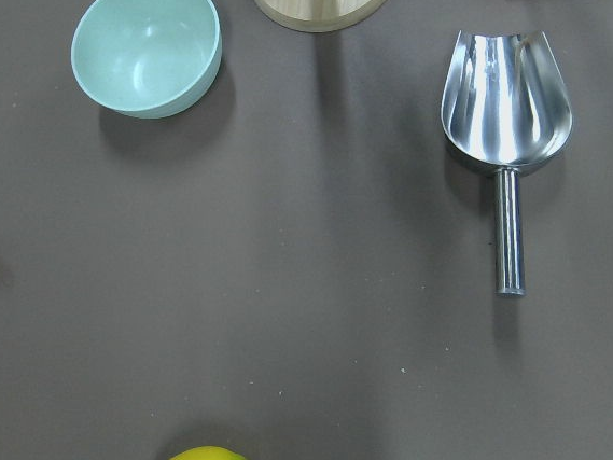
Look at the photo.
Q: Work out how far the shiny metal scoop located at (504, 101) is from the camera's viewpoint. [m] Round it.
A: Approx. 0.40 m.
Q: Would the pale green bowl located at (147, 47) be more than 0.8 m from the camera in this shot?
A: No.
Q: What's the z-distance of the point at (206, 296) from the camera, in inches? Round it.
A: Approx. 17 in.
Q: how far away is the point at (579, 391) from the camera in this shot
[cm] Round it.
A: Approx. 36 cm.
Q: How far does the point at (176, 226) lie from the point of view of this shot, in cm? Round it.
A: Approx. 44 cm.
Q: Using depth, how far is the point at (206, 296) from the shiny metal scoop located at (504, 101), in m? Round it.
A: Approx. 0.29 m.
